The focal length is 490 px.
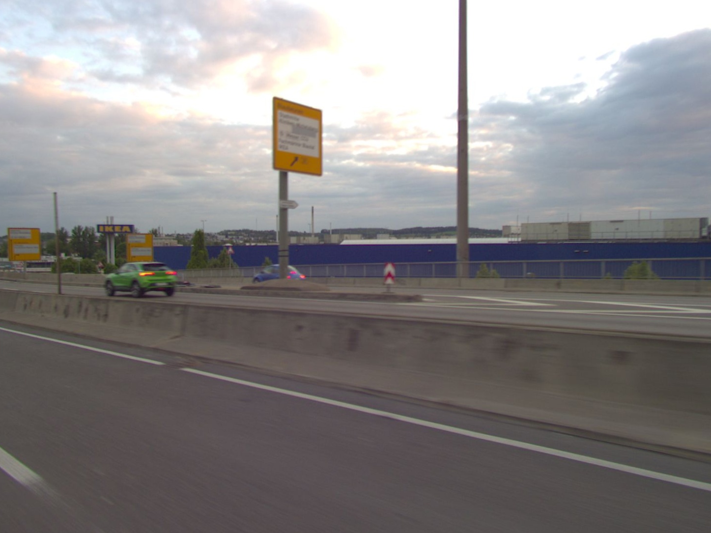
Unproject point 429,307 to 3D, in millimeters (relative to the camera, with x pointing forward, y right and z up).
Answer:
(16375, 2422, -1326)

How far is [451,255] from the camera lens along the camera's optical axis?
62390 millimetres

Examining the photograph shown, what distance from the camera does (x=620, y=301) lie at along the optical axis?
18.1 metres

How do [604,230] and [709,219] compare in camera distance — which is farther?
[604,230]

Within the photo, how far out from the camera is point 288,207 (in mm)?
21335

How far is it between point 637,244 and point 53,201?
213 feet

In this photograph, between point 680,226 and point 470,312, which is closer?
point 470,312

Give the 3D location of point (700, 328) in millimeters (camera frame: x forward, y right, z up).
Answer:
(10043, 6735, -1173)

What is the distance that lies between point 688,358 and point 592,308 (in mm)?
11618

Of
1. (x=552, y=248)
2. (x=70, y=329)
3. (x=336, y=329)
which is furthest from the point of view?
(x=552, y=248)

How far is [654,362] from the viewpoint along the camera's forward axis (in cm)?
467

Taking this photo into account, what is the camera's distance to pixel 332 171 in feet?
74.2

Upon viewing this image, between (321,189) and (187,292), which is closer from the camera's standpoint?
(187,292)

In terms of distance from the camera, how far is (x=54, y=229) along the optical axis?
13.4m

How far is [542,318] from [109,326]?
34.5 ft

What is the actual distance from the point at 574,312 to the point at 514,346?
9.90m

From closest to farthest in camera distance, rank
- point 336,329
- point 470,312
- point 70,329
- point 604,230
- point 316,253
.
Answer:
point 336,329, point 70,329, point 470,312, point 604,230, point 316,253

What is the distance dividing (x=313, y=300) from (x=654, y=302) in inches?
471

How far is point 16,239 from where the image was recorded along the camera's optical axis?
50.6 meters

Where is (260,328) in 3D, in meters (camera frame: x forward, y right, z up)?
(7.88, -1.56, -0.98)

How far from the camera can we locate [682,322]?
36.9ft

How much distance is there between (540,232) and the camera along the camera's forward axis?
68.0 meters

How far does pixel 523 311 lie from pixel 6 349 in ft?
42.8
